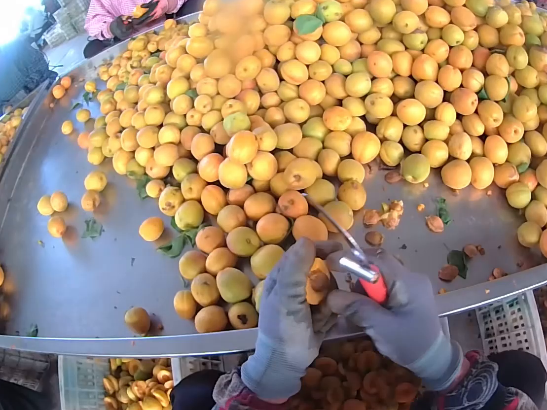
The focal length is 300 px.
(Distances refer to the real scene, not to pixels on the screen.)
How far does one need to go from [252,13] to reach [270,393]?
58.8cm

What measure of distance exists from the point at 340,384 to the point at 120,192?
0.620 meters

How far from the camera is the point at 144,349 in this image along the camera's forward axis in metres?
0.337

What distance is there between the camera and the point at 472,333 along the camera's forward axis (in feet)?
2.073

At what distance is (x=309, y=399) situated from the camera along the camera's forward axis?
1.860ft

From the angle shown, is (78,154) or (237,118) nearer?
(237,118)

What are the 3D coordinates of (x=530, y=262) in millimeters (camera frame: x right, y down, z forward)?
(398, 77, 339)

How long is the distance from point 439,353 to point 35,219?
87.3cm

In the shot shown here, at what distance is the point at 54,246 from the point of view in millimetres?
546

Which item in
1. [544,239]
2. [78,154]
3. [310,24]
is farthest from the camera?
[78,154]

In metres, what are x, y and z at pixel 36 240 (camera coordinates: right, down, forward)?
(-0.583, 0.066, 0.570)

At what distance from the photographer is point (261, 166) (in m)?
0.433

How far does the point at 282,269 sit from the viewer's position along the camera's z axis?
0.261m

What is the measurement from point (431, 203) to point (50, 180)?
904 mm

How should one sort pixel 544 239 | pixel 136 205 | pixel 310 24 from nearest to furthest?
1. pixel 544 239
2. pixel 310 24
3. pixel 136 205

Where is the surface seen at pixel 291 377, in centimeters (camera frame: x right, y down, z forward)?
(1.5, 15.6, 24.4)

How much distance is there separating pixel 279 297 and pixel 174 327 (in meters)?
0.250

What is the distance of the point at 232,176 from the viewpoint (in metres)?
0.432

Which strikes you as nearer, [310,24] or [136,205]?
[310,24]

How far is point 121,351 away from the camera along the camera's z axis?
0.337 m

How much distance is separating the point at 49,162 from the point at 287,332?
2.868ft

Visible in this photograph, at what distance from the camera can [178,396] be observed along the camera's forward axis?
12.41 inches

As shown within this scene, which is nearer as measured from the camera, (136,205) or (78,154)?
(136,205)
